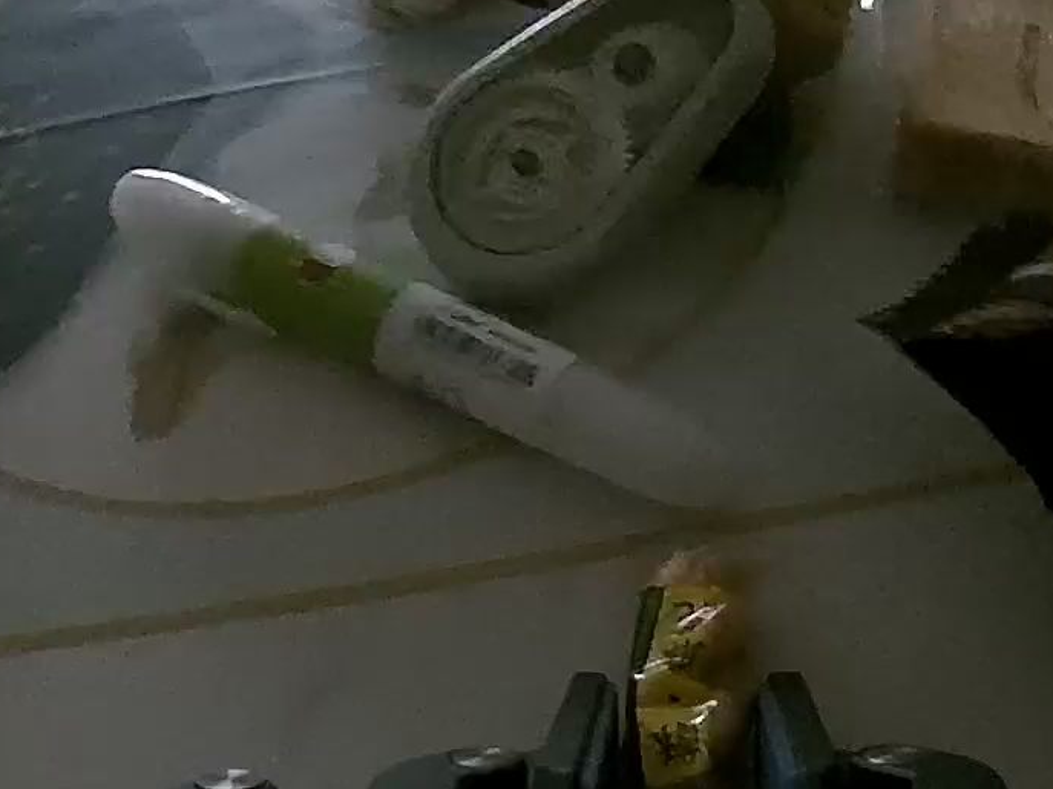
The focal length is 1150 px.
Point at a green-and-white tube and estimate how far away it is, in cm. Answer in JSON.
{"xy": [206, 239], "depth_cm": 19.5}
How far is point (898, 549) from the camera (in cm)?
18.3
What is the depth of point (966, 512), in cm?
18.7
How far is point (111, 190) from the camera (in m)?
0.222
